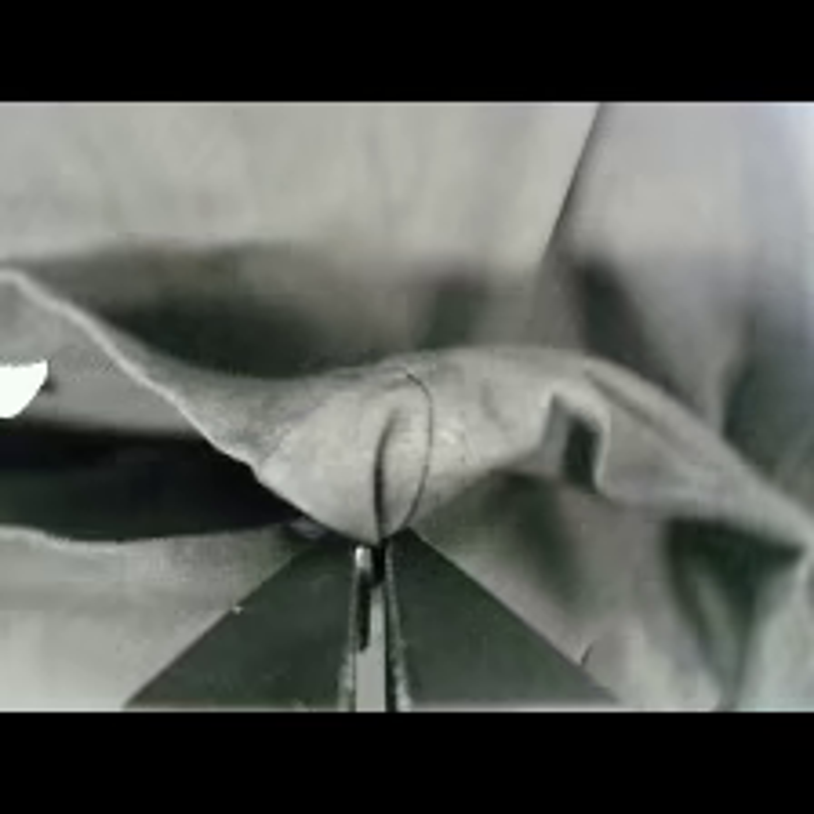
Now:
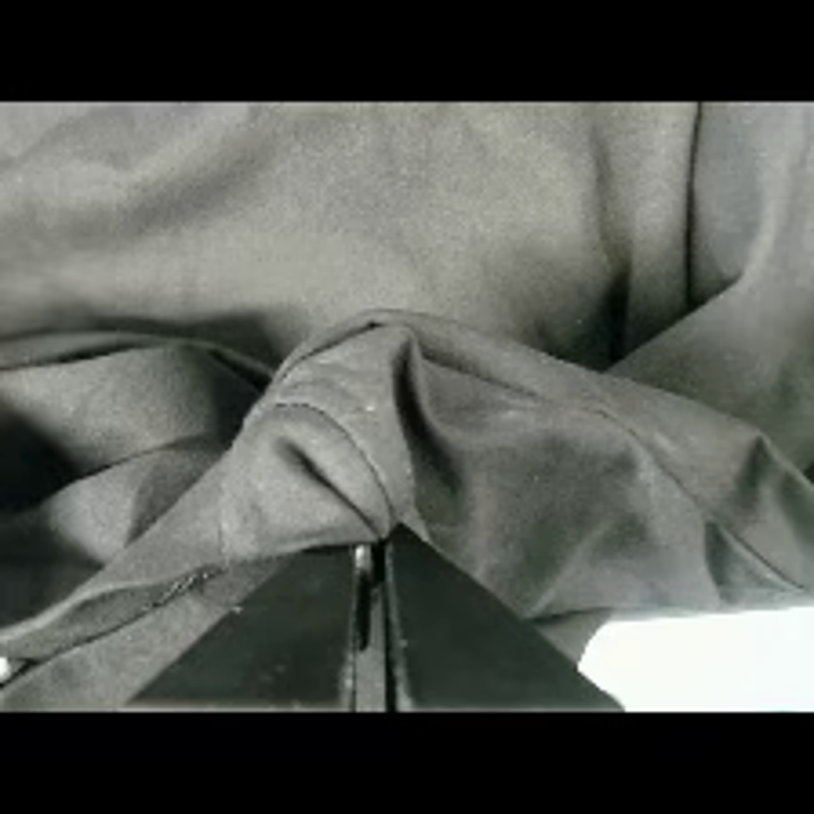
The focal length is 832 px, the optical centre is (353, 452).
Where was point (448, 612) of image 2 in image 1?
on the gripper
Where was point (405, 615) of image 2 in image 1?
on the gripper
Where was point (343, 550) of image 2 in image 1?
on the gripper
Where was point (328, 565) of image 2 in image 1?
on the gripper
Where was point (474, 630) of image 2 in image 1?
on the gripper
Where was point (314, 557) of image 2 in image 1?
on the gripper
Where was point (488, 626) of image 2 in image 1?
on the gripper
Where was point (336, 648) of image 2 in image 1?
on the gripper
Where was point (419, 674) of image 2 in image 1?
on the gripper
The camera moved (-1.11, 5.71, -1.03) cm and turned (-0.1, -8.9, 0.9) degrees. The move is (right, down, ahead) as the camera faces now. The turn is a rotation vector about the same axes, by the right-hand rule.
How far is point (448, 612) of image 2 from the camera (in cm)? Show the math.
Match in image 1: it moves with the camera, so can't triangulate
Depth by eye ≈ 11.9 cm
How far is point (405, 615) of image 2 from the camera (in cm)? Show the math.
Match in image 1: it moves with the camera, so can't triangulate
Depth by eye ≈ 12.1 cm
